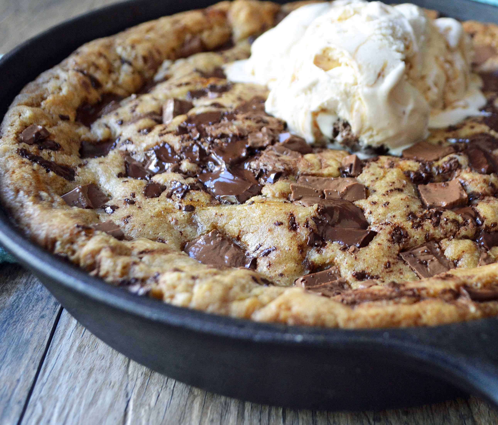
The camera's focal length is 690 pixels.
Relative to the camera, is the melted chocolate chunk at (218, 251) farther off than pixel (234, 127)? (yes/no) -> No
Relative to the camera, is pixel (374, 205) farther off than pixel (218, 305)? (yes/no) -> Yes
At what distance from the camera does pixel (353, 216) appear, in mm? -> 237mm
